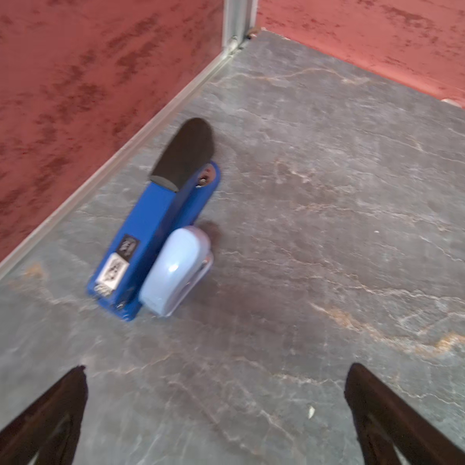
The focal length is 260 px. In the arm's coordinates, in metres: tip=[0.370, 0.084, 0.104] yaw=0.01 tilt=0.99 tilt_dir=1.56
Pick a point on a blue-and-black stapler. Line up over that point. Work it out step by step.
Blue-and-black stapler: pixel (154, 237)
Where the gripper would land: (209, 387)
Error right in the picture: about -0.038 m
Error up in the picture: about 0.083 m
Picture right, in the arm's axes = (cos(yaw), sin(yaw)) = (cos(0.01), sin(0.01)) = (1.000, 0.010)
Picture up, in the arm's axes = (-sin(yaw), cos(yaw)) = (-0.010, 1.000)
Move = error right * picture right + error up * picture up = -0.038 * (1.000, 0.010) + 0.083 * (-0.010, 1.000) = (-0.039, 0.083) m
Target = tip + move = (0.370, 0.084) + (-0.039, 0.083) = (0.331, 0.167) m
Distance to move = sqrt((-0.039)^2 + 0.083^2) = 0.092 m
Lined up before moving (within 0.02 m)? 0.092 >= 0.02, so no
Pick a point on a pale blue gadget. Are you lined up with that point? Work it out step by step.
Pale blue gadget: pixel (175, 273)
Where the gripper would land: (209, 387)
Error right in the picture: about -0.023 m
Error up in the picture: about 0.061 m
Picture right, in the arm's axes = (cos(yaw), sin(yaw)) = (cos(0.01), sin(0.01)) = (1.000, 0.010)
Picture up, in the arm's axes = (-sin(yaw), cos(yaw)) = (-0.010, 1.000)
Move = error right * picture right + error up * picture up = -0.023 * (1.000, 0.010) + 0.061 * (-0.010, 1.000) = (-0.024, 0.061) m
Target = tip + move = (0.370, 0.084) + (-0.024, 0.061) = (0.346, 0.145) m
Distance to move = sqrt((-0.024)^2 + 0.061^2) = 0.066 m
Lined up (within 0.02 m)? 0.066 >= 0.02, so no
